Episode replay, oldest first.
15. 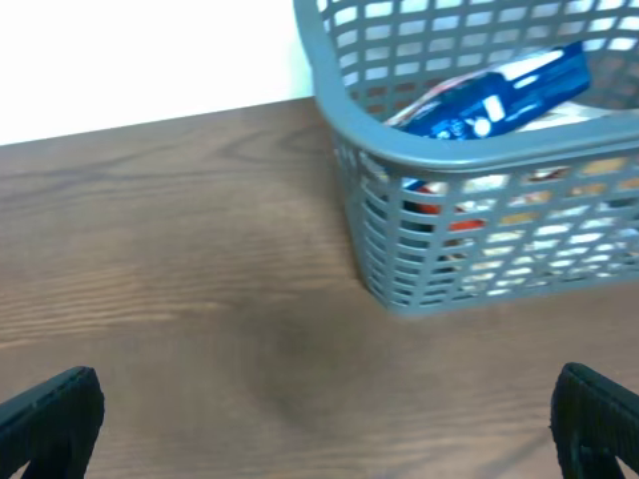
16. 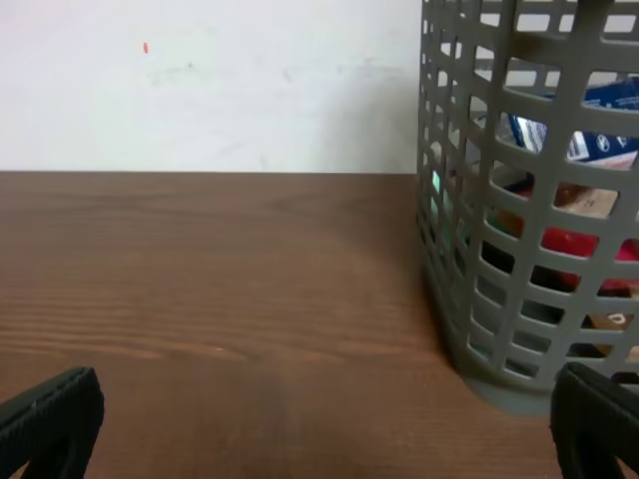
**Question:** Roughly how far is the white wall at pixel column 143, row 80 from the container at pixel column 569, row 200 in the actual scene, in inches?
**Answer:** 20.5

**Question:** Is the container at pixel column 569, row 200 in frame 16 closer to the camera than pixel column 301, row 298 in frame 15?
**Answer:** yep

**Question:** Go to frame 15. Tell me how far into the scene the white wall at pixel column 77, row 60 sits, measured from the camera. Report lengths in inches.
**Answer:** 22.5

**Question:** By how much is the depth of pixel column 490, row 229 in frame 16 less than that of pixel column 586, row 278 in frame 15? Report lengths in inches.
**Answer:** 9.2

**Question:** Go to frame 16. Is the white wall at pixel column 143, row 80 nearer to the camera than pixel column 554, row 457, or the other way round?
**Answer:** pixel column 554, row 457

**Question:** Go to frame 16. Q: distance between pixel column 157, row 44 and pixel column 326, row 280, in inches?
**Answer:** 14.5

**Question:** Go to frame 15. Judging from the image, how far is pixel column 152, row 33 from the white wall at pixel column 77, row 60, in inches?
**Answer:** 4.4

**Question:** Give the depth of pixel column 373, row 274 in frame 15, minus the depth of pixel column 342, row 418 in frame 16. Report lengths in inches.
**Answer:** 5.2

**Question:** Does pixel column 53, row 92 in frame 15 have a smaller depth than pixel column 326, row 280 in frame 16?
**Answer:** nope

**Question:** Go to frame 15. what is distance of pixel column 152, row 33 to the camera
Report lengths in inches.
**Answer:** 22.1

